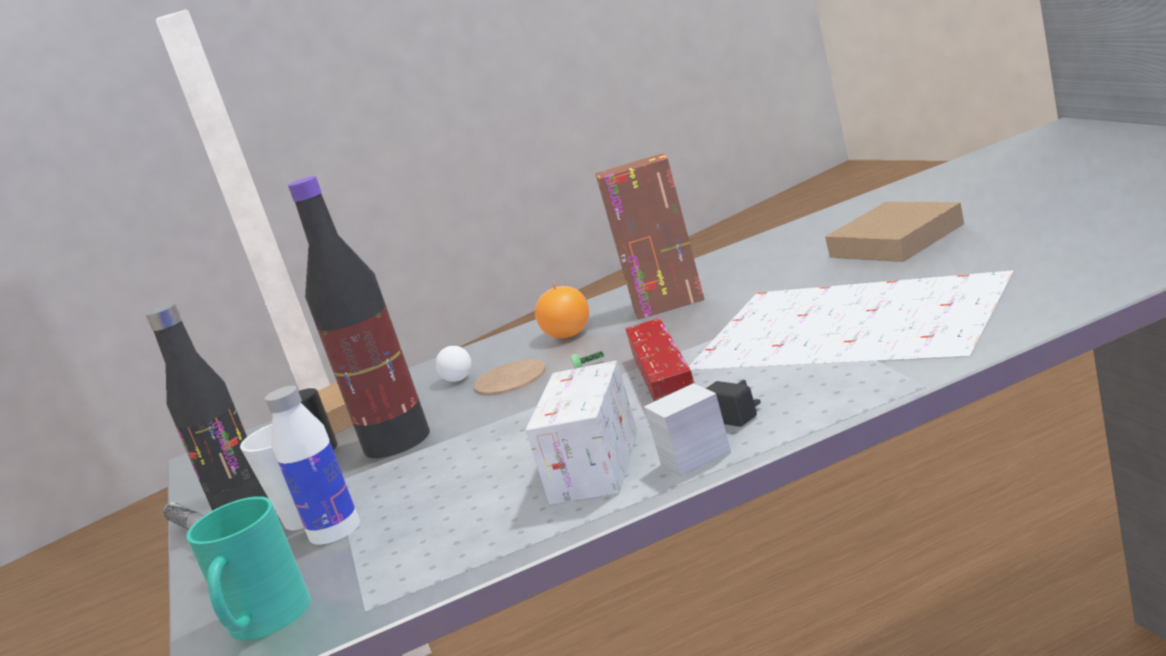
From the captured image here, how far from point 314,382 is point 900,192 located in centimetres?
125.9

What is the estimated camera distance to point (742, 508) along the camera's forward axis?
282.2cm

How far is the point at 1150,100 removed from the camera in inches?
63.20

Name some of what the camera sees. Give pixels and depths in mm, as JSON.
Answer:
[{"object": "bottle", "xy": [357, 334], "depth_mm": 1230}, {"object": "ball", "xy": [453, 363], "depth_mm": 1412}]

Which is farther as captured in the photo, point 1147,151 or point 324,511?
point 1147,151

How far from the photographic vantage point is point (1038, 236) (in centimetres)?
134.6

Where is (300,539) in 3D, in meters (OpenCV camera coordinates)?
(-0.270, 0.202, 1.141)

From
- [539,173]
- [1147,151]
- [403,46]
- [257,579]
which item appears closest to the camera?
[257,579]

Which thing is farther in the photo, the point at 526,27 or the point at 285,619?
the point at 526,27

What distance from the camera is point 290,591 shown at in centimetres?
99.2

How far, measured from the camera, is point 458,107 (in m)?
4.460

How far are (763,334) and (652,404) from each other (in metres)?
0.283

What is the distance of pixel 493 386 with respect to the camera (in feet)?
4.504

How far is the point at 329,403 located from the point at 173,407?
0.250m

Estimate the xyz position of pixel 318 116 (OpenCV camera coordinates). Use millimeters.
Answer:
(-924, -739, 4171)

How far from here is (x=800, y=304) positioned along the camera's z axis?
1.352 m

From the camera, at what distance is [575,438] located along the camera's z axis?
3.380ft

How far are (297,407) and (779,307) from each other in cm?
56.4
